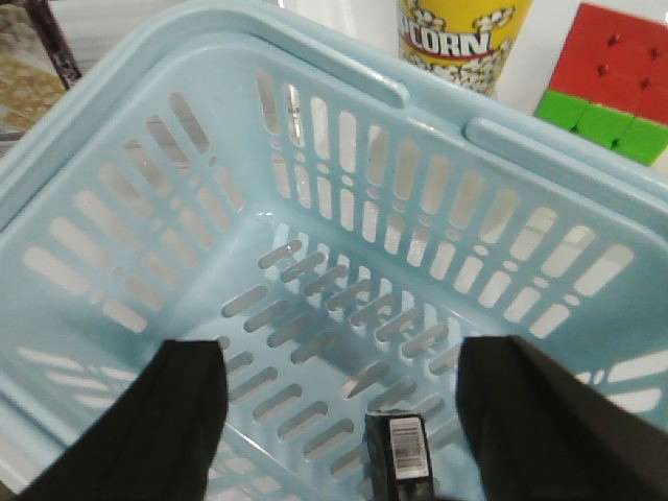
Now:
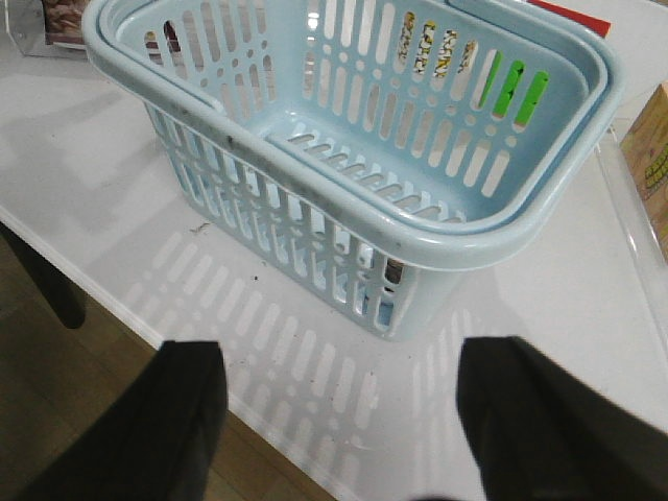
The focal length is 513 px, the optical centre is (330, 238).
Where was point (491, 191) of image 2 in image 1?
[543, 334]
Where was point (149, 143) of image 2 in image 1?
hidden
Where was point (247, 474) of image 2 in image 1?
hidden
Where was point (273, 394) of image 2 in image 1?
out of view
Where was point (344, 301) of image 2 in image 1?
out of view
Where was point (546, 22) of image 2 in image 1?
[633, 186]
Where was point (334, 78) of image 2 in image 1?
[315, 185]
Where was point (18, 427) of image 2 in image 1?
hidden
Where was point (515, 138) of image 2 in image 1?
[577, 298]
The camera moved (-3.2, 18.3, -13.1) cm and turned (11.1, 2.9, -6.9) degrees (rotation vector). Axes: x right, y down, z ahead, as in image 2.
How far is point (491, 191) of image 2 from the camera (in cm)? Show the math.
Match in image 1: (543, 334)
Lens distortion: small
Corrected for the turn = (543, 334) rotated by (-11.1, -2.9, 6.9) degrees = (506, 464)
Parallax in y = 464 - 191 = 273 px
Pixels from centre = 464 - 238 = 226 px
Depth = (focal length · move down - pixels from centre · move ahead) / parallax = (513 · 18.3 - 226 · (-13.1)) / 273 = (9387.9 - (-2960.6)) / 273 = 12348.5 / 273 = 45.2 cm
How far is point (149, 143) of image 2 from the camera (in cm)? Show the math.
Match in image 1: hidden, so can't triangulate
Depth by eye ≈ 52.4 cm
